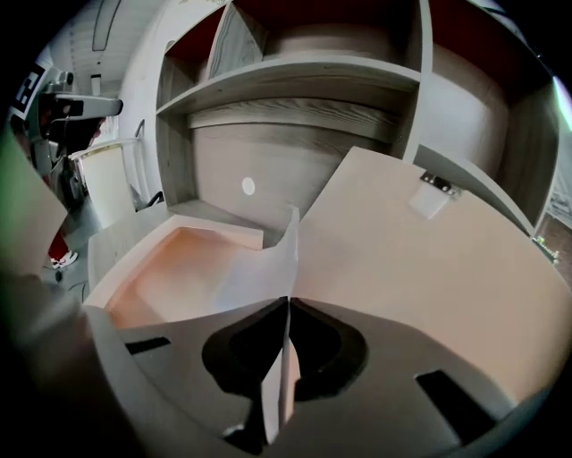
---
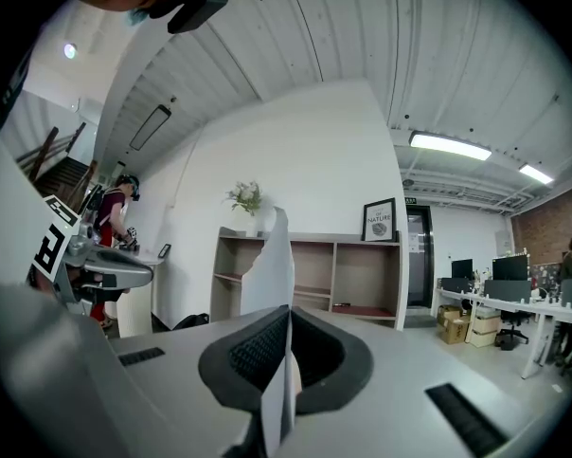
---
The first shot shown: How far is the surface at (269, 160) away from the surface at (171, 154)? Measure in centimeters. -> 39cm
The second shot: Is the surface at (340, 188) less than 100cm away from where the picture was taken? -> Yes
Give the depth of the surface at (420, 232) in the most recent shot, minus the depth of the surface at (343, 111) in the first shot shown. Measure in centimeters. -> 252cm
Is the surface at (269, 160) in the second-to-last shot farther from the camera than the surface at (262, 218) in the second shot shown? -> No
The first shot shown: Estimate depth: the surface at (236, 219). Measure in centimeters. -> 40cm
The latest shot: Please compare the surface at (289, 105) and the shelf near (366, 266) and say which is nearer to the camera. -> The shelf near (366, 266)
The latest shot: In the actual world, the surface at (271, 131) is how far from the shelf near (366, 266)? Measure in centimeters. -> 123cm
